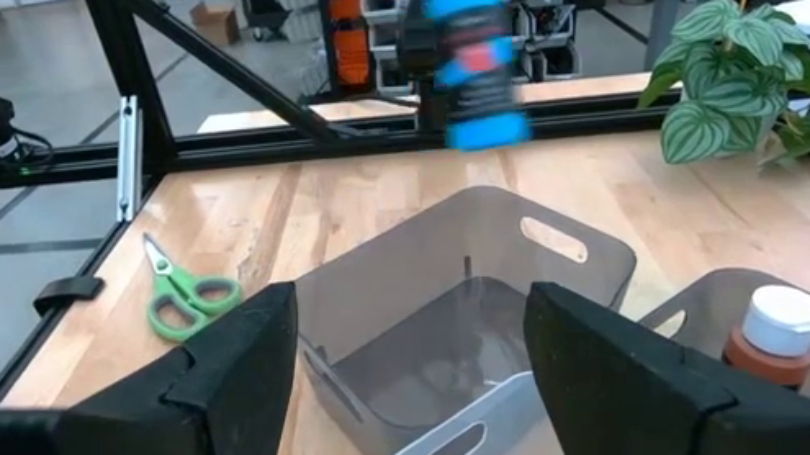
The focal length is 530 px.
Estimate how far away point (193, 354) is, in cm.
7.3
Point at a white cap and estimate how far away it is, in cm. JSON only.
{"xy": [786, 311], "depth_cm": 23.3}
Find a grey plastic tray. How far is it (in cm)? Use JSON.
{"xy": [411, 303], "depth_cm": 41.3}
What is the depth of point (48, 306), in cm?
48.8
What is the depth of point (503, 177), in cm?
57.5
